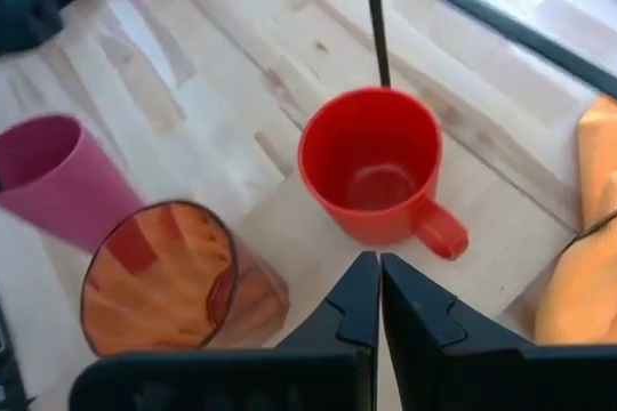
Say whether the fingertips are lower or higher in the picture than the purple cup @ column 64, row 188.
lower

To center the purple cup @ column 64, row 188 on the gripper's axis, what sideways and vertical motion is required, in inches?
left 8.0 in / down 0.8 in

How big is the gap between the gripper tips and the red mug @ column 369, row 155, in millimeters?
approximately 194 mm

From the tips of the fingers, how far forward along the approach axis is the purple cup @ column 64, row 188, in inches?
approximately 5.4 in

